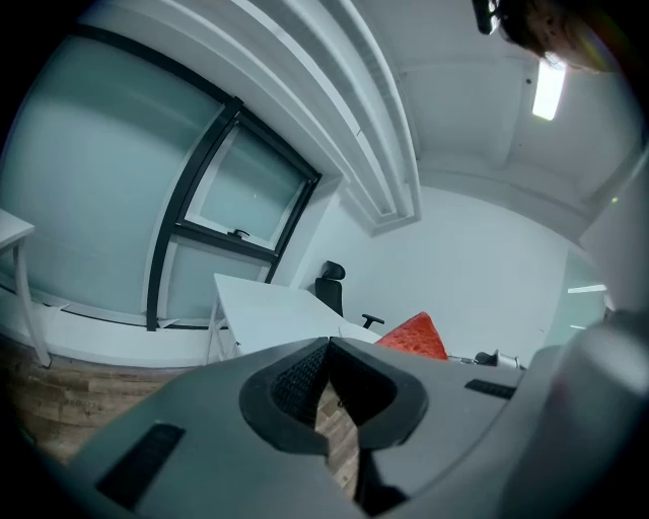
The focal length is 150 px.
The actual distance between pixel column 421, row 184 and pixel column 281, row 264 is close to 1.99m.
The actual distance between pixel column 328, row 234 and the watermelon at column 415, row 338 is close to 1.28m.
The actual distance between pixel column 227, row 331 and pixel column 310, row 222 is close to 1.24m.
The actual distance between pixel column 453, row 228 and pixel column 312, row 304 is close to 1.70m.
